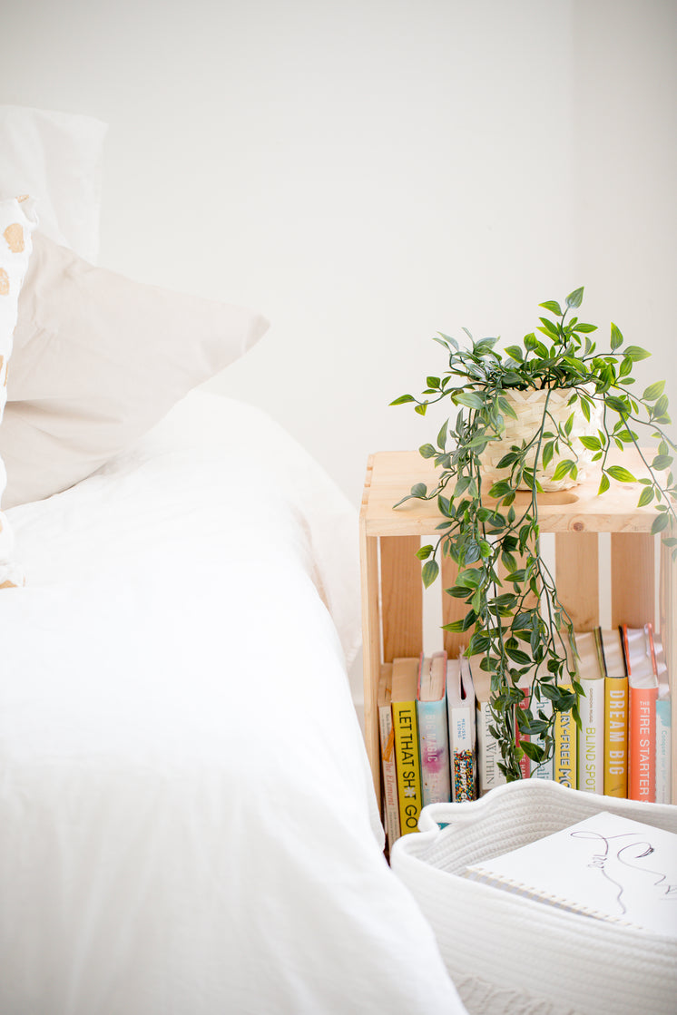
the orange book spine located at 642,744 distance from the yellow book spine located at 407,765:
0.27 meters
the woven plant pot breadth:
0.14 meters
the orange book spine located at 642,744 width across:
0.03 meters
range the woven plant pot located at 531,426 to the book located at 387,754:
0.44 meters
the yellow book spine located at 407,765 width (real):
0.03 meters
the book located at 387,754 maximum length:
0.22 meters
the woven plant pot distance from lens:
1.26 meters
